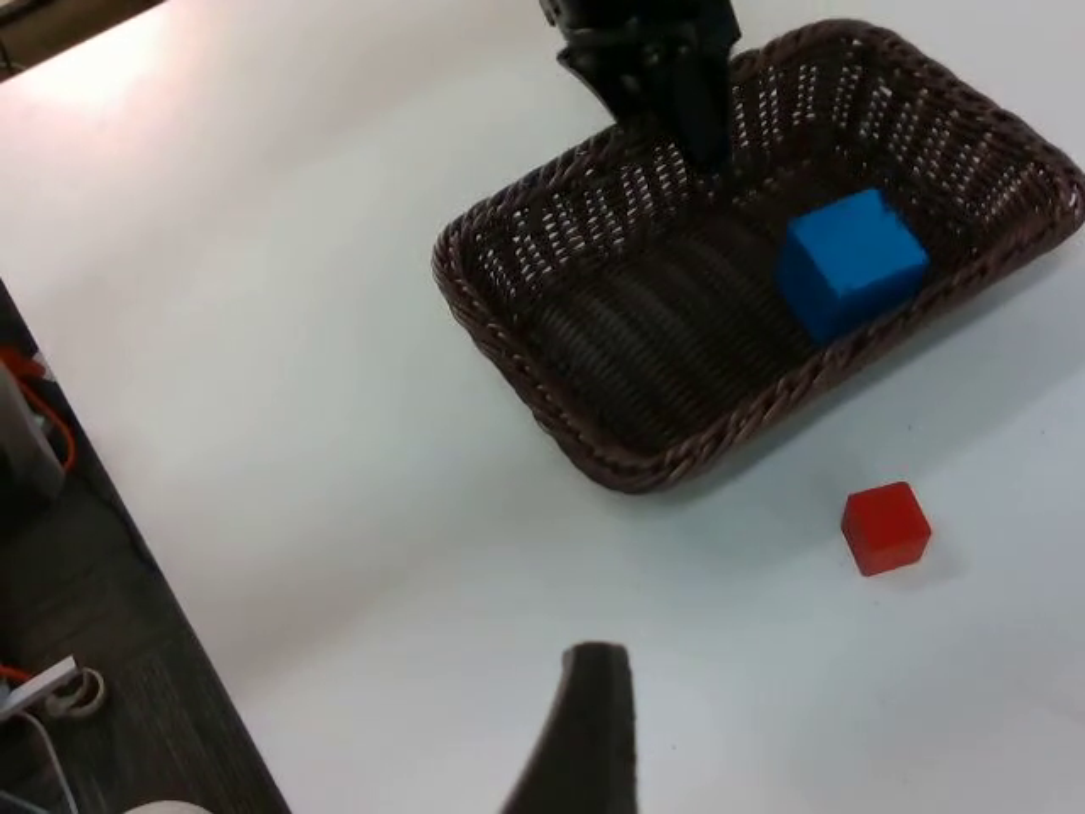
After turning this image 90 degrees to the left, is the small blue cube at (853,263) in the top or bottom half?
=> top
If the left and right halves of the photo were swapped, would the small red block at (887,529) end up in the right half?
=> no
